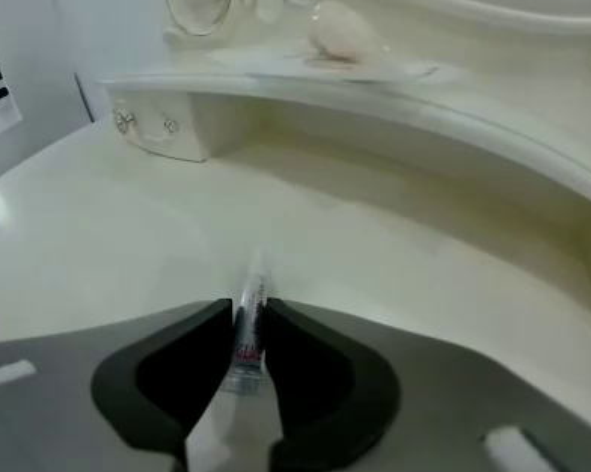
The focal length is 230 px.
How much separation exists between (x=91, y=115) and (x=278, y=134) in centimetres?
89.1

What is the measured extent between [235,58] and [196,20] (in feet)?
0.48

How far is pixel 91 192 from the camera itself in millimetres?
162

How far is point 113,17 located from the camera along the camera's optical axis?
23.6cm

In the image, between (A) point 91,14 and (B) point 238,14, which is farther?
(A) point 91,14

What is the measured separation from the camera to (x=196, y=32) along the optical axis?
0.19 metres

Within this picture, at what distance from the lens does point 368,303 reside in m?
0.13

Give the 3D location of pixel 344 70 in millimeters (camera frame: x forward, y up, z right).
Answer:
(99, 84, 29)

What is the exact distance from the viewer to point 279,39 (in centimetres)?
16.8

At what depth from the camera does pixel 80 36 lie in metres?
0.31

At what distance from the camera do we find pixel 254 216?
0.16 m

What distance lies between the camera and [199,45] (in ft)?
0.65

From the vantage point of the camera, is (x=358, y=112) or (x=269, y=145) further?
(x=269, y=145)

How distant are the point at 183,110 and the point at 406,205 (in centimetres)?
19.7

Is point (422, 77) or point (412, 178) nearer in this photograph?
point (422, 77)

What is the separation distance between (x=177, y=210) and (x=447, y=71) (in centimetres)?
20.0

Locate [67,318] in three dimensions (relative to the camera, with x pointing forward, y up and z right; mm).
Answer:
(94, -58, -130)
